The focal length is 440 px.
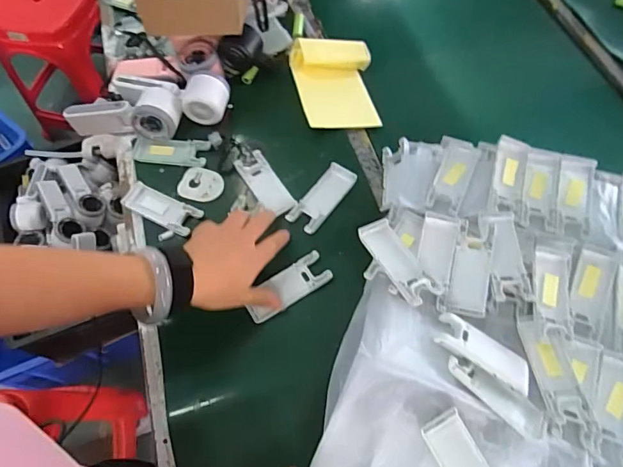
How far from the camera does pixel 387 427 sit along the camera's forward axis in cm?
40.6

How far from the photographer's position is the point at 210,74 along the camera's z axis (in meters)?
0.627

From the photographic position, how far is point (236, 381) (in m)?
0.516

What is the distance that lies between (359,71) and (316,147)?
18.1 centimetres

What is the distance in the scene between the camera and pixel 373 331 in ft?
1.410

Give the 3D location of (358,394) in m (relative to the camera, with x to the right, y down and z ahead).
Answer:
(0.044, 0.150, 0.411)

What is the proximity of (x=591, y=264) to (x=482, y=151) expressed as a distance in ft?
0.596

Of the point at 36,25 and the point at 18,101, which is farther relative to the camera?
the point at 18,101

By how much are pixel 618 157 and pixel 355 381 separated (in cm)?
54.2

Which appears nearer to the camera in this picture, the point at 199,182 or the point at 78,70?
the point at 199,182

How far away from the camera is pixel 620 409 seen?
0.440m

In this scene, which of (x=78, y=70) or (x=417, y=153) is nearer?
(x=417, y=153)

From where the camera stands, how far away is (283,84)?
26.81 inches

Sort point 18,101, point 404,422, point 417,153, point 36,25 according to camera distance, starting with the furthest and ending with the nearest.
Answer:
point 18,101 → point 36,25 → point 417,153 → point 404,422

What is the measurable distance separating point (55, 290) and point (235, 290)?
6.37 inches

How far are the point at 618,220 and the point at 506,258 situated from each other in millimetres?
158

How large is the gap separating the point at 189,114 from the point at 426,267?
1.313 feet

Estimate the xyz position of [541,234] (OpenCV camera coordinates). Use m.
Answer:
(0.265, 0.001, 0.507)

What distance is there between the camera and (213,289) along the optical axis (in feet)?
1.440

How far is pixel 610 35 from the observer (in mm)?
733

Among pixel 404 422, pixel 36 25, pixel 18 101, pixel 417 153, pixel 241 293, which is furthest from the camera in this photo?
pixel 18 101

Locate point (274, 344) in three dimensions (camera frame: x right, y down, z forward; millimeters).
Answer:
(-43, 127, 505)

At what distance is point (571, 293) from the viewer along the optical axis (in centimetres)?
48.5
